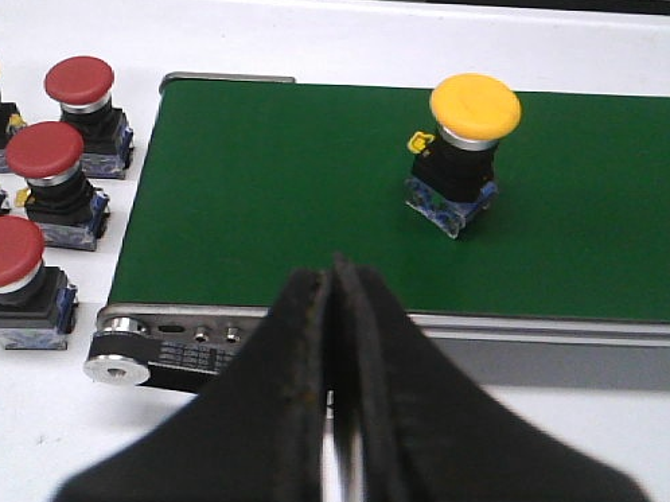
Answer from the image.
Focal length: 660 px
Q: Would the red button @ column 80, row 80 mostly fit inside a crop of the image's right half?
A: no
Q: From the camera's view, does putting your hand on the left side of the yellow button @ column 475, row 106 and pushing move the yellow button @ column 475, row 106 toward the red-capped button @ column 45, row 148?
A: no
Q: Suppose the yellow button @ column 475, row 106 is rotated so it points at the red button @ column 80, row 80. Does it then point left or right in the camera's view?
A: left
